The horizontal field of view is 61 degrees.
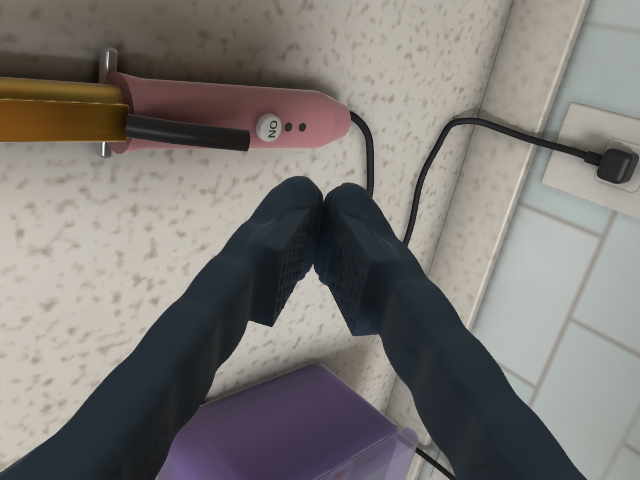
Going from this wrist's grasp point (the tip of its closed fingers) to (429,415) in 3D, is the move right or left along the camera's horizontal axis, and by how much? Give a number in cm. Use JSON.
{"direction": "right", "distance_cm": 2.4}

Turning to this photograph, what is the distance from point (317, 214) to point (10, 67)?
157 millimetres

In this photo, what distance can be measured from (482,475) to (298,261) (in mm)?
78

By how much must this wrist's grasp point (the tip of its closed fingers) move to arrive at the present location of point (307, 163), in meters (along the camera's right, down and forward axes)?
(-0.008, -0.046, 0.189)

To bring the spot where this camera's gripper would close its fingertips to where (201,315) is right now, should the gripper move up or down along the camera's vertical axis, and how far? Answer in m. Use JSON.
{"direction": "down", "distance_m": 0.021}

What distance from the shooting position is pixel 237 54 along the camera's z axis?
295mm

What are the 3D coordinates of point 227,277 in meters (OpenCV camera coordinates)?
(-0.021, 0.009, 0.123)

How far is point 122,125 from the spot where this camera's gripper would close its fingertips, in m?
0.106

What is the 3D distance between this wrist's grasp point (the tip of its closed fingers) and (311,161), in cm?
19.7

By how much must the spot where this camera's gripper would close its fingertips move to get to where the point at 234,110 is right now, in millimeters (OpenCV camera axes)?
(-41, -58, 88)

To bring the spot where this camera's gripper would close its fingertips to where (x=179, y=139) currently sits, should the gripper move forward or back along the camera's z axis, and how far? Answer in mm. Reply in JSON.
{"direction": "forward", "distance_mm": 51}

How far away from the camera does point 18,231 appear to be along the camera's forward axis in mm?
255

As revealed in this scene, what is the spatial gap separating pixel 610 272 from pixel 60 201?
1.300 feet

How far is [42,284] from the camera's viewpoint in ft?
0.899

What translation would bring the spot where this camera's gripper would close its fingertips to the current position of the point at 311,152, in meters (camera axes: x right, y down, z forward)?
(-0.005, -0.053, 0.188)

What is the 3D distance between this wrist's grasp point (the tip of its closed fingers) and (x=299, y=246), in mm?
24

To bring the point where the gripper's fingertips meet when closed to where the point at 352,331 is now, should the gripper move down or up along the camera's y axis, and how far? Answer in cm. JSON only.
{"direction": "down", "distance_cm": 3.1}

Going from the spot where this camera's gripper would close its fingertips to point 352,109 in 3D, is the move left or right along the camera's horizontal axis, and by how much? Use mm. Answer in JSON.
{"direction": "right", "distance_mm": 23}

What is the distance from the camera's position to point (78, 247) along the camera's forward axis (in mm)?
279

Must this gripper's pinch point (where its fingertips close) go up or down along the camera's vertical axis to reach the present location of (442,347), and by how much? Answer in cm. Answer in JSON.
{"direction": "down", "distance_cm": 2.9}
